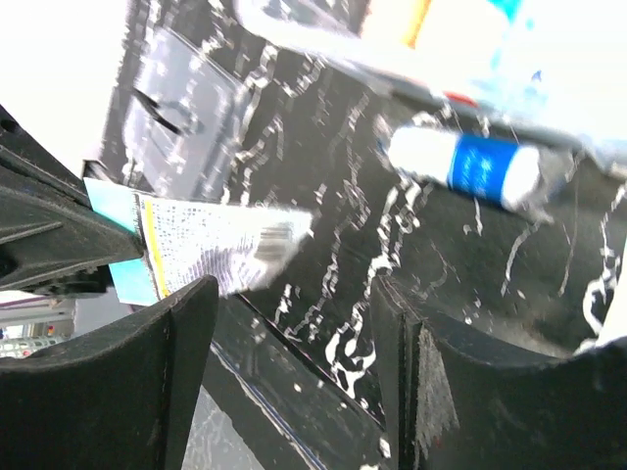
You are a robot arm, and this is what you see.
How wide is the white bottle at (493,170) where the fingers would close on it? 32 mm
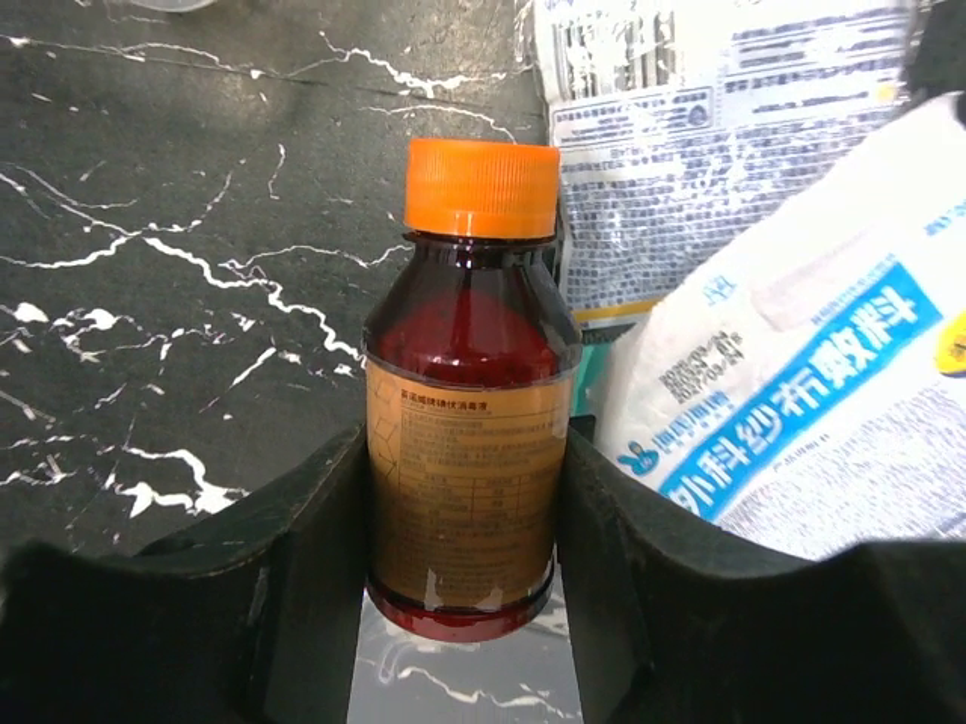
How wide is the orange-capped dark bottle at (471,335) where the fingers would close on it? 39 mm
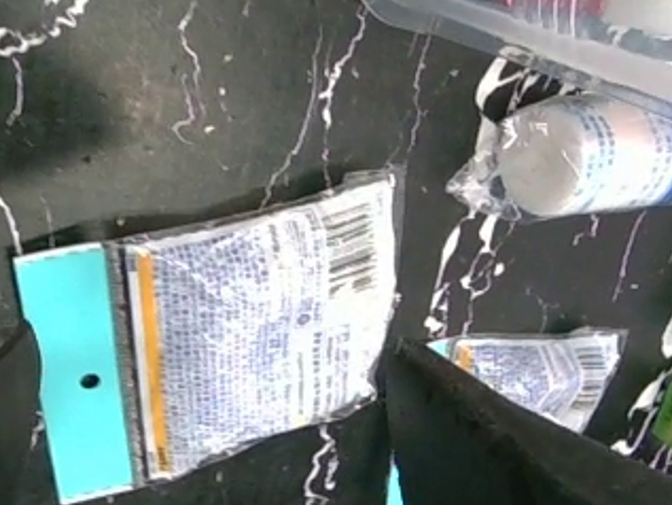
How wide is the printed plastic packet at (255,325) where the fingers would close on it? 75 mm
